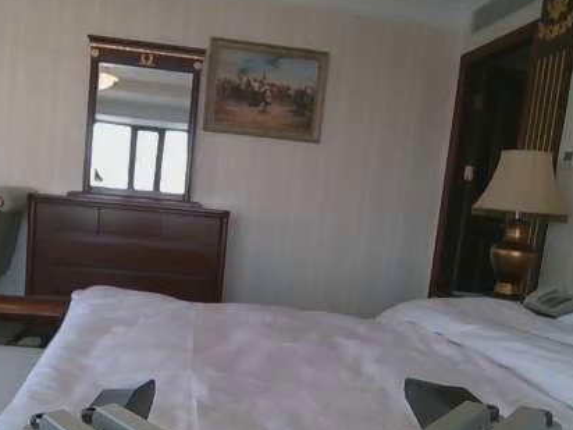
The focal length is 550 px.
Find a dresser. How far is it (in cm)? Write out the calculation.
Pixel: (89, 240)
Opposite edges: (28, 243), (224, 251)
Size in pixels = sqrt((224 - 28)**2 + (251 - 243)**2) = 196 px
Actual size ~ 111.0 cm
Distance from the camera = focal length * actual size / size in pixels = 550 * 111.0 / 196 = 311.5 cm
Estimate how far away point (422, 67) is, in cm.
373.7
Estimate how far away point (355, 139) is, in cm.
374.0
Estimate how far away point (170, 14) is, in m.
3.472
